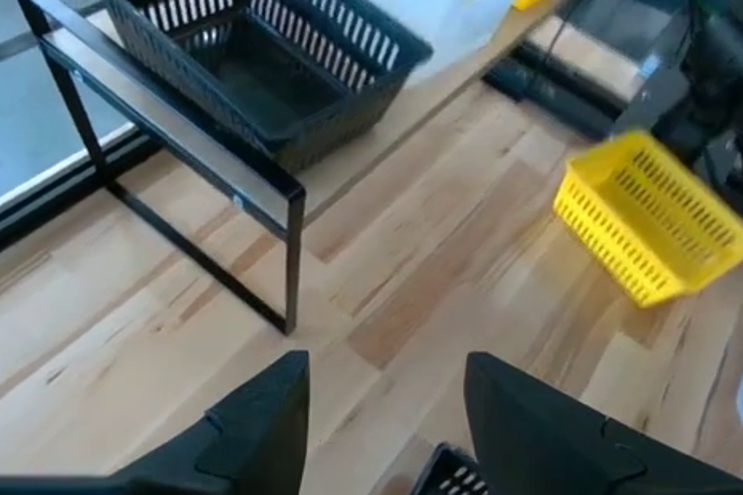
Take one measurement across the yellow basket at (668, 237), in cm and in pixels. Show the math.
Real span ≈ 12.0 cm
Edges: (601, 261), (695, 177)
Span in pixels = sqrt((695 - 601)^2 + (261 - 177)^2) = 126 px
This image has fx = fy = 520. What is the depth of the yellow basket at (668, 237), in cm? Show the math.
Distance from the camera = focal length * real span / span in pixels = 520 * 12.0 / 126 = 49.5 cm
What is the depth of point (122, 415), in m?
0.342
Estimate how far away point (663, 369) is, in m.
0.433
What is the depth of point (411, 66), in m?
0.260
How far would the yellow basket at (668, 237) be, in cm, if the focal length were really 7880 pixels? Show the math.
Distance from the camera = focal length * real span / span in pixels = 7880 * 12.0 / 126 = 750.5 cm
